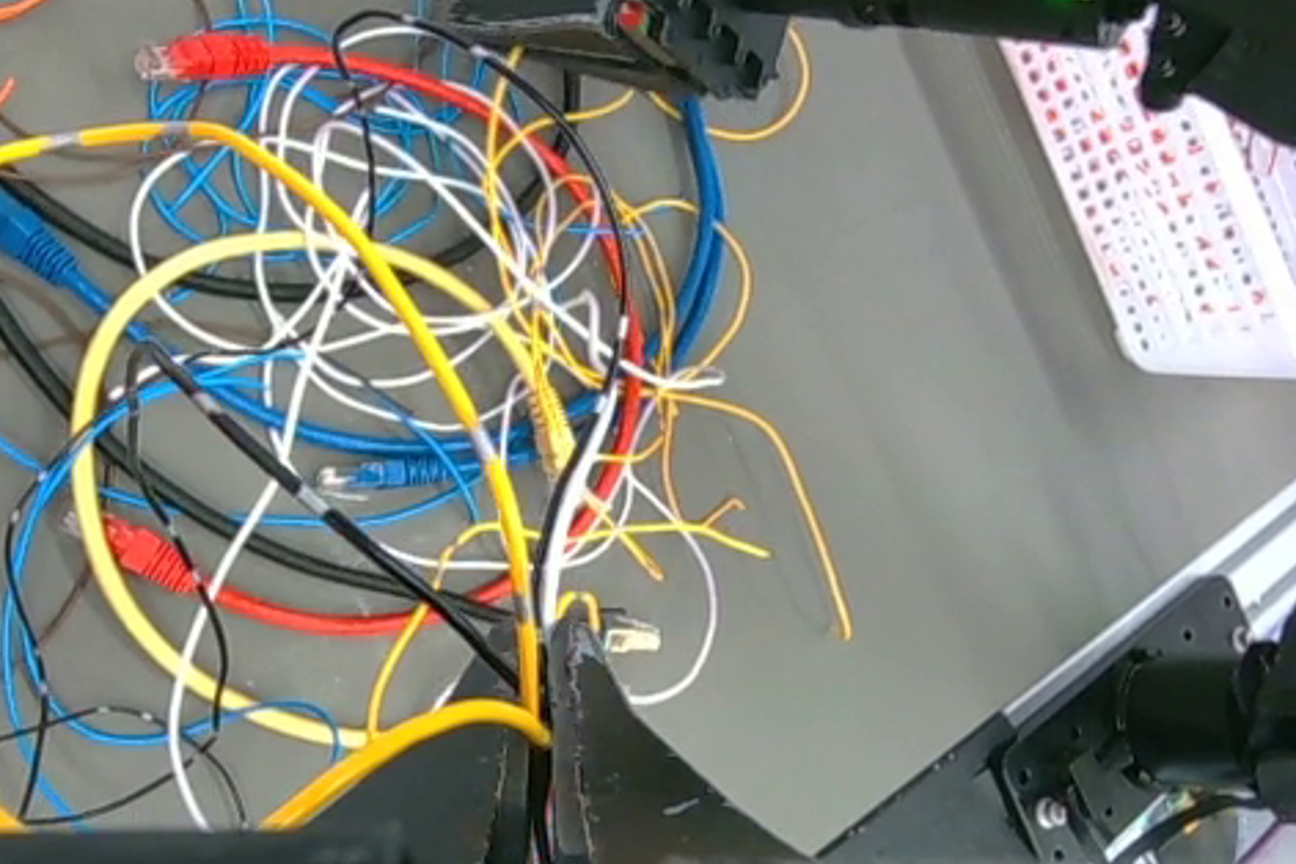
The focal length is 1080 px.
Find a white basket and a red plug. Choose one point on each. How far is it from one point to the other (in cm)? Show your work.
White basket: pixel (1247, 254), depth ~ 46.1 cm
Red plug: pixel (196, 56), depth ~ 34.0 cm
Difference across the image ~ 41.8 cm
Depth difference = 46.1 - 34.0 = 12.1 cm
Total distance = sqrt(difference across the image**2 + depth difference**2) = sqrt(41.8**2 + 12.1**2) = 43.5 cm
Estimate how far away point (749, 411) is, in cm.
45.0
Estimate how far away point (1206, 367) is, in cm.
52.4
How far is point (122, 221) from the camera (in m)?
0.348
